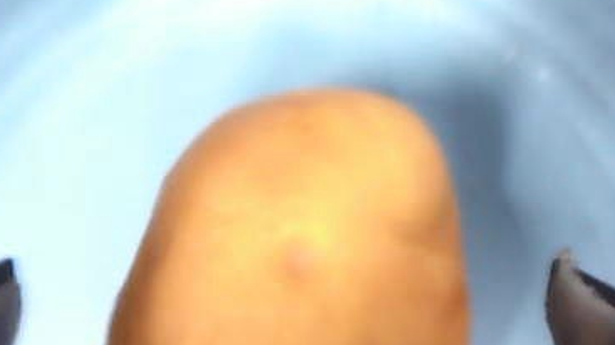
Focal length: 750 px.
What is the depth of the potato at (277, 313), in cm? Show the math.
True span ≈ 5.6 cm
Edge pixels: (114, 313), (468, 313)
Span in pixels = 468 - 114 = 354 px
Depth = focal length × true span / span in pixels = 750 × 5.6 / 354 = 11.9 cm
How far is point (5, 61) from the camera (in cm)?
17.1
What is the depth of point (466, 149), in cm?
16.5
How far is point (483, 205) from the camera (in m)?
0.163
